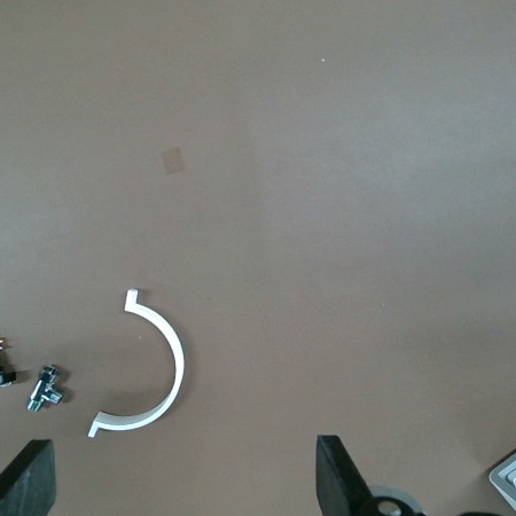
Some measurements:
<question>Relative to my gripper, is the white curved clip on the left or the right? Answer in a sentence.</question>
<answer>Horizontally, the white curved clip is offset from the gripper to the left.</answer>
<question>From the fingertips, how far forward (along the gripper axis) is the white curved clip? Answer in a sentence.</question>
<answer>Counting only the direction the gripper points, the white curved clip is ahead of the jaw tips by 15.2 inches.</answer>
